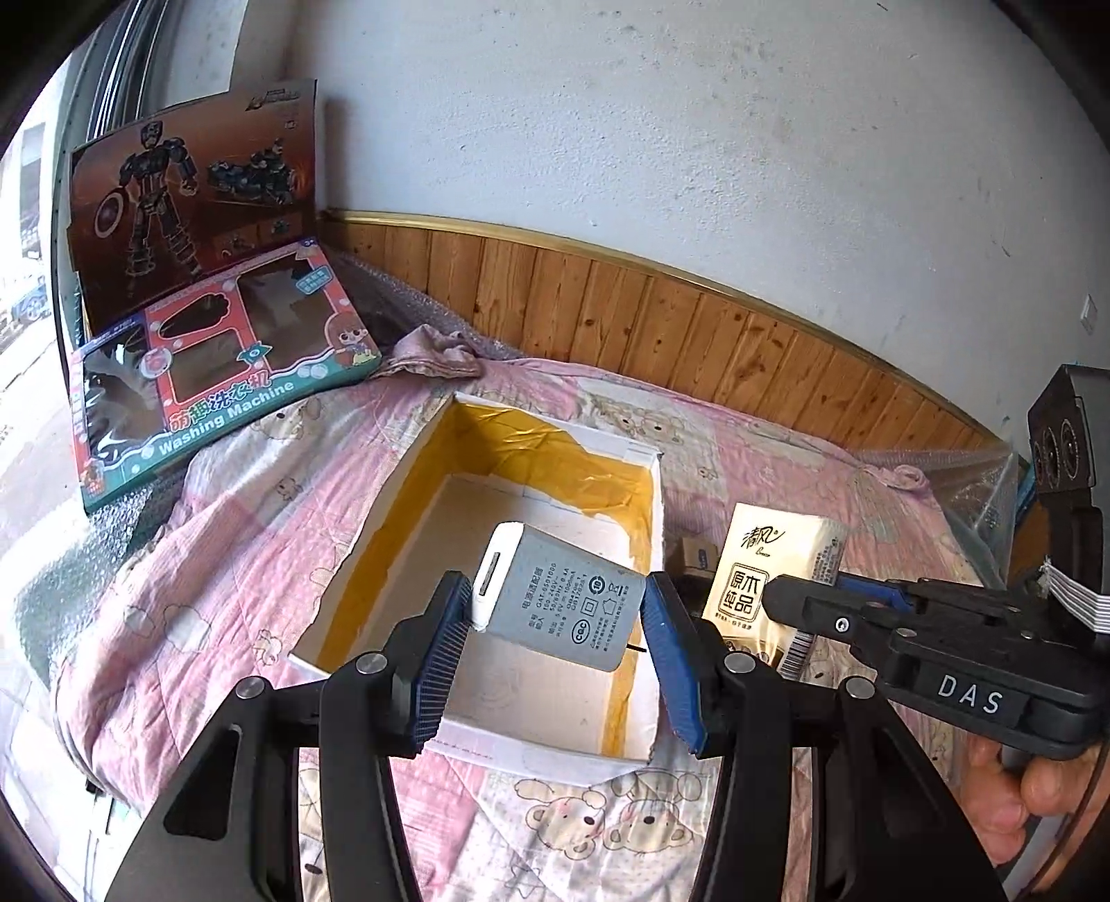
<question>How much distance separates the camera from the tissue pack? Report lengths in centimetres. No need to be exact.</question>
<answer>Somewhere near 15cm.</answer>
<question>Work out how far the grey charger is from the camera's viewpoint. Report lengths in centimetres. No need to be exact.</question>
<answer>Around 10cm.</answer>
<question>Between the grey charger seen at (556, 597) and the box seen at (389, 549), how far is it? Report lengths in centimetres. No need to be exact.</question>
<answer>~30cm</answer>
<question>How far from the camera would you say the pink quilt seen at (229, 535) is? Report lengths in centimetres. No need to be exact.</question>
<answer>Roughly 36cm.</answer>
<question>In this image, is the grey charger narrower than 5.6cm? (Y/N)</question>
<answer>Y.</answer>
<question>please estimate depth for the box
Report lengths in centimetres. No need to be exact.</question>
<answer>It's 36cm away.</answer>
